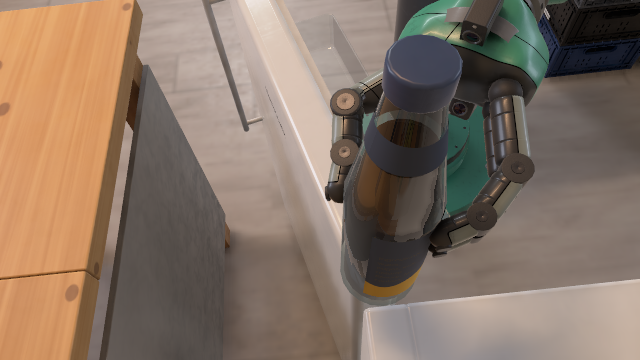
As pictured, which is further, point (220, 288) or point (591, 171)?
point (591, 171)

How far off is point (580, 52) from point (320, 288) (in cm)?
120.8

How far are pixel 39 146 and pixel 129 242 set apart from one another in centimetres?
17.2

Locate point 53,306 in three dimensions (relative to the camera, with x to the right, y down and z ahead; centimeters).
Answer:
(-27.2, 12.9, 48.0)

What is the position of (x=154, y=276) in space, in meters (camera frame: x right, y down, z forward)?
(-0.262, 0.153, 0.746)

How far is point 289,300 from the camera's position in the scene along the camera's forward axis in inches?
50.50

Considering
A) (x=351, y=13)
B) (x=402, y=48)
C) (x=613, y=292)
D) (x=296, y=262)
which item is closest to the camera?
(x=402, y=48)

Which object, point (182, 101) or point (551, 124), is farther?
point (182, 101)

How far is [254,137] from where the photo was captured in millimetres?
1579

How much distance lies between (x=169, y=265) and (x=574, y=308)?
25.14 inches

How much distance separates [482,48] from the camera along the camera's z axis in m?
0.276

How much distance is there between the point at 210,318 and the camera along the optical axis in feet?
3.433

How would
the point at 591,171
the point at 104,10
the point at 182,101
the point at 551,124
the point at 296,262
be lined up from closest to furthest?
the point at 104,10 < the point at 296,262 < the point at 591,171 < the point at 551,124 < the point at 182,101

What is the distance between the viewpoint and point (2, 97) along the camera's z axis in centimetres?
63.8

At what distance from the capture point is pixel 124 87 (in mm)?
653

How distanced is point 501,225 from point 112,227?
1.159 m

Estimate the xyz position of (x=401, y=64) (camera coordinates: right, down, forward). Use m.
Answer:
(0.031, -0.044, 0.179)

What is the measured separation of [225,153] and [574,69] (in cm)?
121.8

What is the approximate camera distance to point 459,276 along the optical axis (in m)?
1.288

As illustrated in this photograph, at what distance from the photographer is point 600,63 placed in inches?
63.13

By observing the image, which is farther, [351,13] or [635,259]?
[351,13]

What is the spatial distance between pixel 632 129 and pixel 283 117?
1.409 m

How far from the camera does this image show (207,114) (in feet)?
5.392
